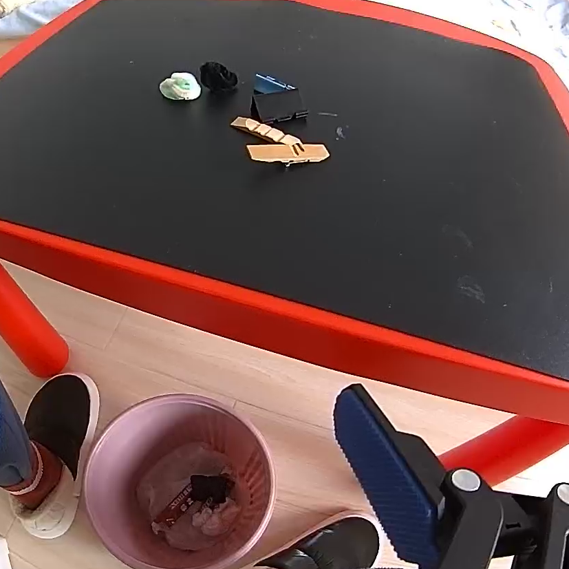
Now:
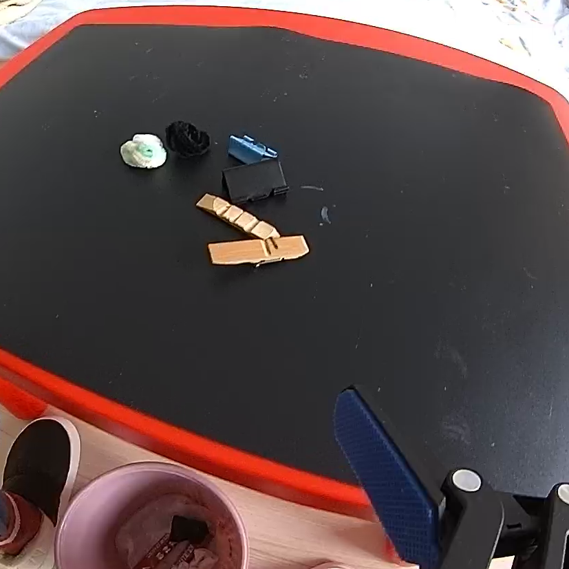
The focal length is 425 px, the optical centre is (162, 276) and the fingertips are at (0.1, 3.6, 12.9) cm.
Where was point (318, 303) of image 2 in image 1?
[341, 193]
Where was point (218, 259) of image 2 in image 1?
[255, 156]
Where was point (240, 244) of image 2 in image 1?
[272, 147]
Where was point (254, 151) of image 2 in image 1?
[277, 85]
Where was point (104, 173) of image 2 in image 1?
[142, 107]
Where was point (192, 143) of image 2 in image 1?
[223, 79]
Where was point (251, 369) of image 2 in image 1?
[290, 240]
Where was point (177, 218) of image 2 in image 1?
[213, 135]
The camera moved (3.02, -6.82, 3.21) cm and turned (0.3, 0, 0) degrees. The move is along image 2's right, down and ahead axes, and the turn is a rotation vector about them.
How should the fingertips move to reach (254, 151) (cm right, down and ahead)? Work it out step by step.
Match in image 1: (277, 85)
Lens distortion: too large to triangulate
Estimated depth ≈ 28.8 cm
Right of the camera ≈ 6.6 cm
Down from the camera ≈ -8.9 cm
From the fingertips = (right, down, depth) - fingertips = (6.6, -8.9, 28.8) - (0.1, 3.6, 12.9) = (6.5, -12.5, 15.9) cm
Is that point where the fingertips would close? no
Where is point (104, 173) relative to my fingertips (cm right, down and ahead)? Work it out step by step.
Match in image 1: (142, 107)
Lens distortion: too large to triangulate
Estimated depth ≈ 31.9 cm
Right of the camera ≈ -4.5 cm
Down from the camera ≈ -7.9 cm
From the fingertips = (right, down, depth) - fingertips = (-4.5, -7.9, 31.9) - (0.1, 3.6, 12.9) = (-4.6, -11.5, 19.0) cm
Is that point where the fingertips would close? no
